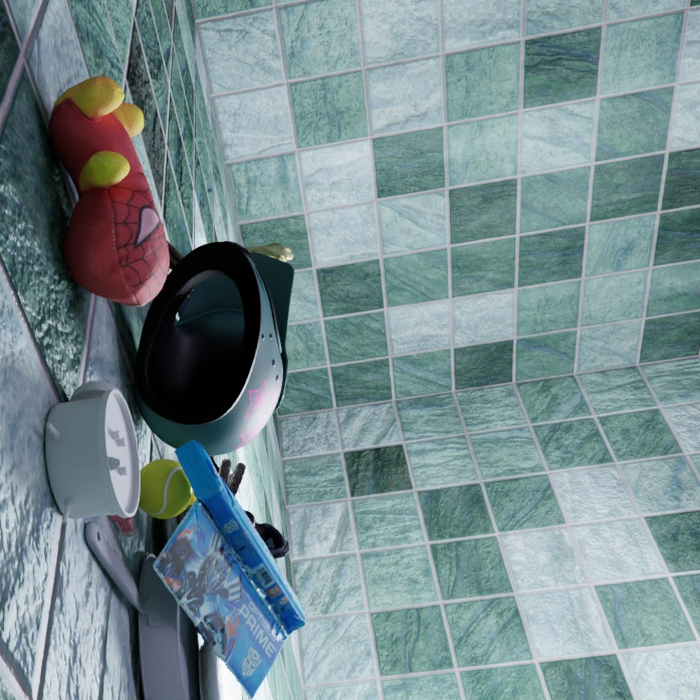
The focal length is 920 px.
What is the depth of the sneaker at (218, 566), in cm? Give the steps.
Edge pixels: (173, 534), (283, 640)
Physical size parallel to the image plane ≈ 19.4 cm
Size in pixels = sqrt((283 - 173)^2 + (640 - 534)^2) = 153 px
Distance from the camera = focal length * physical size / size in pixels = 920 * 19.4 / 153 = 116.7 cm
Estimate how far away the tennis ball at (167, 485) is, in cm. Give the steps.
Edge pixels: (166, 458), (166, 519)
Physical size parallel to the image plane ≈ 6.7 cm
Size in pixels = 519 - 458 = 61 px
Distance from the camera = focal length * physical size / size in pixels = 920 * 6.7 / 61 = 101.0 cm
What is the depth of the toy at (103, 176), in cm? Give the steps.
Edge pixels: (83, 80), (126, 306)
Physical size parallel to the image plane ≈ 22.2 cm
Size in pixels = sqrt((126 - 83)^2 + (306 - 80)^2) = 230 px
Distance from the camera = focal length * physical size / size in pixels = 920 * 22.2 / 230 = 88.8 cm
